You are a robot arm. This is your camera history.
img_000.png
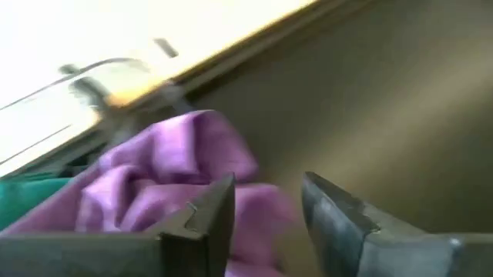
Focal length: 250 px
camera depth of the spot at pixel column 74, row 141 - 22 cm
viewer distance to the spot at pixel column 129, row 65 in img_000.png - 24 cm
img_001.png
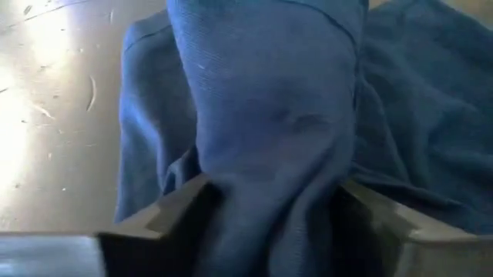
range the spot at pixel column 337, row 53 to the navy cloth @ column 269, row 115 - 4 cm
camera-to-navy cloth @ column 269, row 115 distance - 9 cm
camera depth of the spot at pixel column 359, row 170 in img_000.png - 25 cm
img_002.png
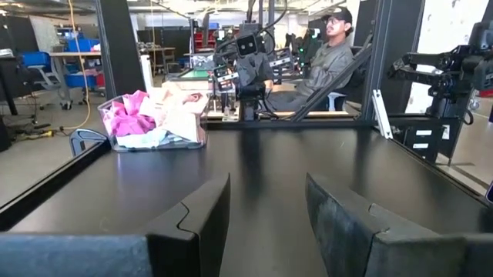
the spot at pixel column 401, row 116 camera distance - 83 cm
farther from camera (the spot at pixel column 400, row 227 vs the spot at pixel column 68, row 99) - The spot at pixel column 68, row 99
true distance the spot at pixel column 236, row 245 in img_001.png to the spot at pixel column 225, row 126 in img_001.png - 4 cm
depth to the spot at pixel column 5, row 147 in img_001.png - 12 cm
